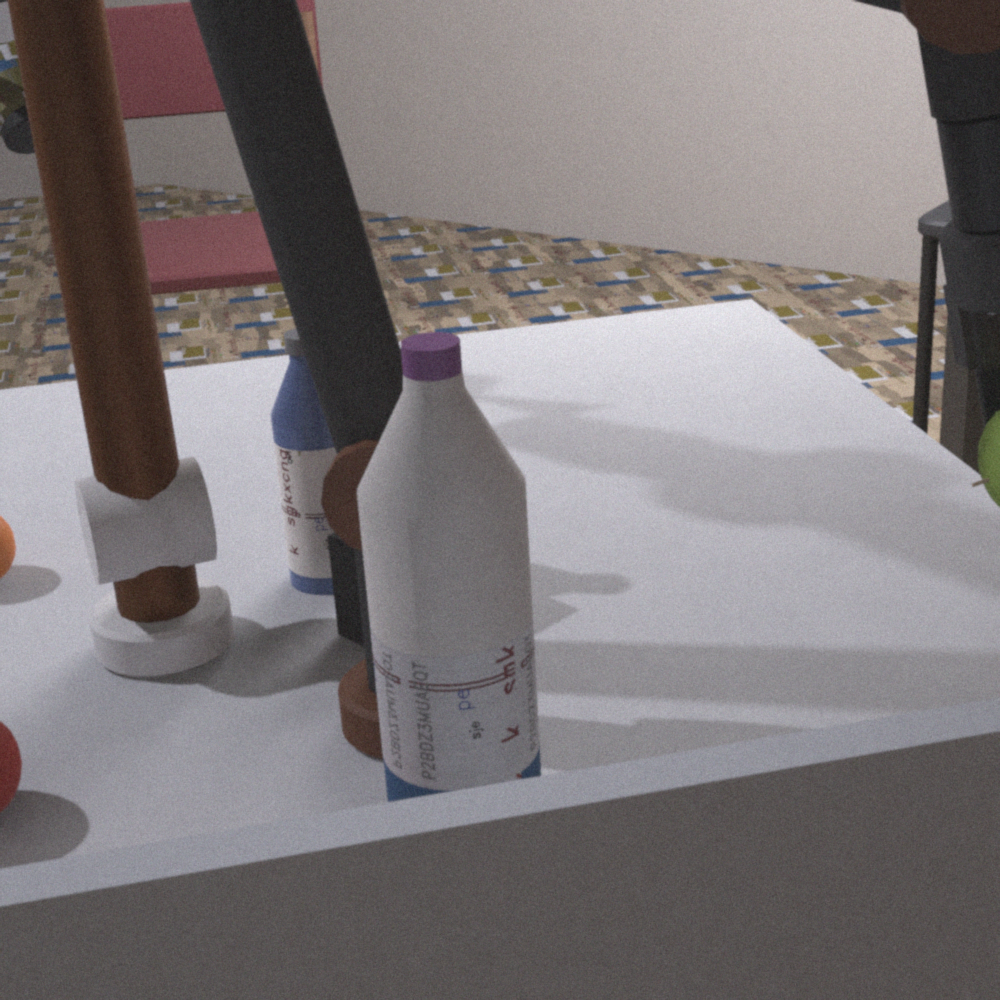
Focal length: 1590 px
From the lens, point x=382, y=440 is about 812 millimetres away.
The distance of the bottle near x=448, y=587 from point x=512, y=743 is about 106 millimetres.
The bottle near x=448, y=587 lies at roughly 804 millimetres from the camera.
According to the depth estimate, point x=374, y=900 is 522 millimetres from the camera.
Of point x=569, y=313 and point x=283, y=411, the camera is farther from point x=569, y=313.
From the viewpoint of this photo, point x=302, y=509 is 1205 millimetres away.
